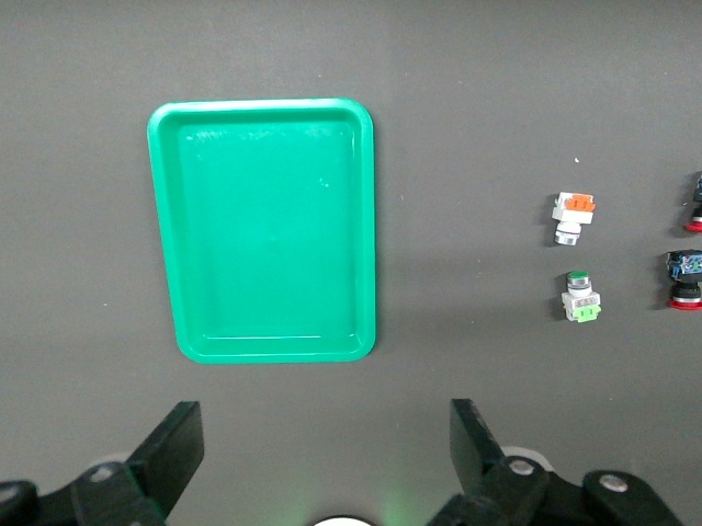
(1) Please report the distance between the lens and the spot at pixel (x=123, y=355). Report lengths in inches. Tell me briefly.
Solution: Depth: 24 inches.
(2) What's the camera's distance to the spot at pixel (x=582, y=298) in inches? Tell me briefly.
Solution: 21 inches.
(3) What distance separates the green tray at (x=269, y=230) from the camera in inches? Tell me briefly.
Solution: 22 inches, roughly.
